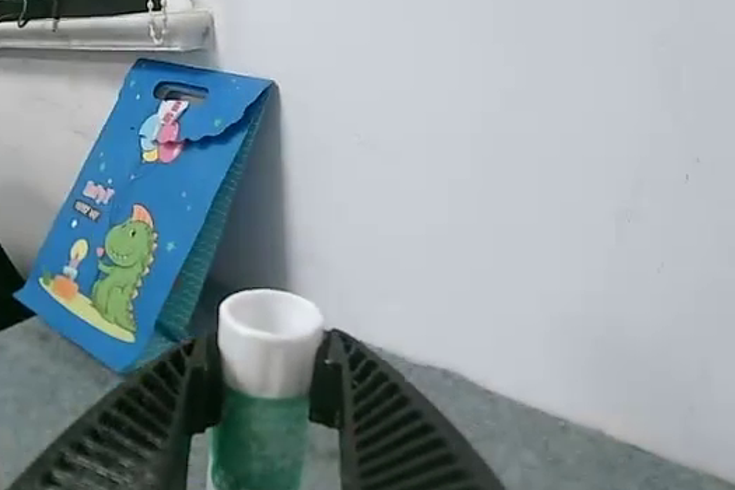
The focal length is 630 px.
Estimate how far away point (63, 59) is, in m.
0.746
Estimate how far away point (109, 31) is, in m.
0.613
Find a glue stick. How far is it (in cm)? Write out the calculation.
Position in the image: (256, 455)
Opposite edges: (219, 423), (307, 430)
Span in pixels = sqrt((307 - 219)^2 + (430 - 423)^2) = 88 px
Physical span ≈ 1.8 cm
Depth = focal length * physical span / span in pixels = 630 * 1.8 / 88 = 12.9 cm
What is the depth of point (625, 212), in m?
0.376
